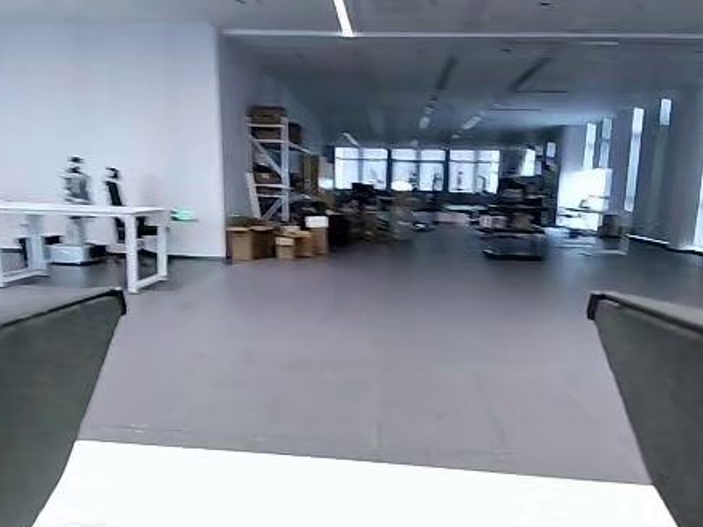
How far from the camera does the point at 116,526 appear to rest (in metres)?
0.362

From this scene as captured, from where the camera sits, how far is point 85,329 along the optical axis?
86 millimetres

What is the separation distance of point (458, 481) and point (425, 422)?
1.414 meters

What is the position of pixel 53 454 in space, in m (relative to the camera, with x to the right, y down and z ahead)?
(-0.047, 0.030, 0.078)

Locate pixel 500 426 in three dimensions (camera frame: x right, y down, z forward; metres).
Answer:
(0.537, 0.589, 1.732)

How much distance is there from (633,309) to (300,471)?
400 mm

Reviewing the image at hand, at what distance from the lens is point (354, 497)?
0.394 meters

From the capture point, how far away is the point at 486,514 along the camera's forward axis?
36.9 cm

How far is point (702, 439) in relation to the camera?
0.065m

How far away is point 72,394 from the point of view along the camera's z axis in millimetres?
83

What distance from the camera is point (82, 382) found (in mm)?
86

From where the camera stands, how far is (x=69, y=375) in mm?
81

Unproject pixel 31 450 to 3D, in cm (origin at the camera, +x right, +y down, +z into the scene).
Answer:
(-4.6, 2.7, 7.1)

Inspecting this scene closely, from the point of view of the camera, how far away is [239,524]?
14.27 inches
